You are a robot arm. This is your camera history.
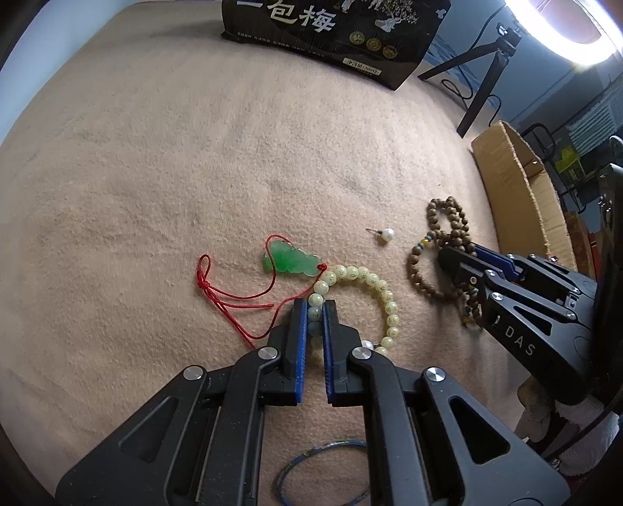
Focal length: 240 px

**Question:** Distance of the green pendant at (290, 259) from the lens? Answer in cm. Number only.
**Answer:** 13.0

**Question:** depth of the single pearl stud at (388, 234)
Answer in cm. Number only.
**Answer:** 15.1

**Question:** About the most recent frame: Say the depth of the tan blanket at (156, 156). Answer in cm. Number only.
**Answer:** 12.4

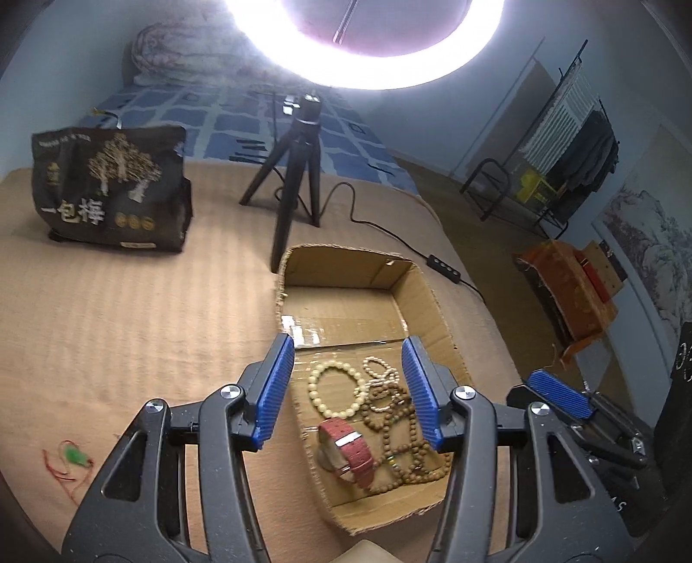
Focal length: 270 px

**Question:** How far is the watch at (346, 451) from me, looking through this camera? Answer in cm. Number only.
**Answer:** 15.7

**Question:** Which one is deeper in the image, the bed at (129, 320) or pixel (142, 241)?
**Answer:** pixel (142, 241)

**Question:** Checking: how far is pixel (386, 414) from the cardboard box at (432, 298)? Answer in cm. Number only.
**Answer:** 14.1

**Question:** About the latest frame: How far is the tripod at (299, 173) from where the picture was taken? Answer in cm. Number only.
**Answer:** 27.3

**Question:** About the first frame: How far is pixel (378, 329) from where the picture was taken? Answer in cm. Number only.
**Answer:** 13.4

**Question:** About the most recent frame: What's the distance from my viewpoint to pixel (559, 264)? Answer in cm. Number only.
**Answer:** 120.2

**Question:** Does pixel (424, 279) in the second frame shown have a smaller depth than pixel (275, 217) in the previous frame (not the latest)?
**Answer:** no

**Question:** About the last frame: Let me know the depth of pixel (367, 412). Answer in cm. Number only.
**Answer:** 23.8

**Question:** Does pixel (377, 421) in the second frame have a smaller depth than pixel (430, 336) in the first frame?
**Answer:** no

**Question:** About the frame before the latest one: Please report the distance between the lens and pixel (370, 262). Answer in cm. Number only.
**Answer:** 14.7

